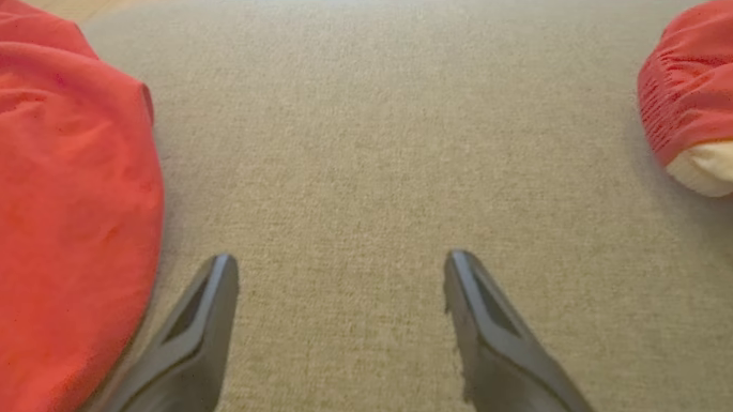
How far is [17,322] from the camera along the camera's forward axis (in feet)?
0.500

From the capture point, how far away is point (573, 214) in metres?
0.207

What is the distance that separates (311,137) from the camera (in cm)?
24.4

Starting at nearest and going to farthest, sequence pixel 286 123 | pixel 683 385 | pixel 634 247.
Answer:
pixel 683 385 → pixel 634 247 → pixel 286 123

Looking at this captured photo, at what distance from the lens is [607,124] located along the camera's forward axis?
0.246 m

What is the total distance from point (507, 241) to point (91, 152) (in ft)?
0.516

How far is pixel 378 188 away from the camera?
0.218 meters

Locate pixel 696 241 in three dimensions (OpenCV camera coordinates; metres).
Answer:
(0.119, 0.013, 0.196)

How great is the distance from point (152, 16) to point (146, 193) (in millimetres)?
234

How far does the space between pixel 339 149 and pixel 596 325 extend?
0.409ft

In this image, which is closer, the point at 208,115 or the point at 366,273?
the point at 366,273

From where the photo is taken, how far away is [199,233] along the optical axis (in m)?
0.202

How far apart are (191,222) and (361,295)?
7.7 cm

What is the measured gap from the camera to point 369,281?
18.6cm

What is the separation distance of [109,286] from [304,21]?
23.5cm

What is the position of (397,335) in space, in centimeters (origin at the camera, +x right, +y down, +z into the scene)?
(1.0, 4.1, 17.2)

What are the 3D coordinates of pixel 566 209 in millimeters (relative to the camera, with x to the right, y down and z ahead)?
(77, 1, 208)

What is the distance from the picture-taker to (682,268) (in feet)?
0.618

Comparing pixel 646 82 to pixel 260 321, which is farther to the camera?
pixel 646 82

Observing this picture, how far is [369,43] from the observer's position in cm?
31.6

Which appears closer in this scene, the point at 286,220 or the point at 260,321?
the point at 260,321

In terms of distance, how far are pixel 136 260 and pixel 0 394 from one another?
54 millimetres

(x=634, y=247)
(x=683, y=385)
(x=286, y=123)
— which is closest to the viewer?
(x=683, y=385)
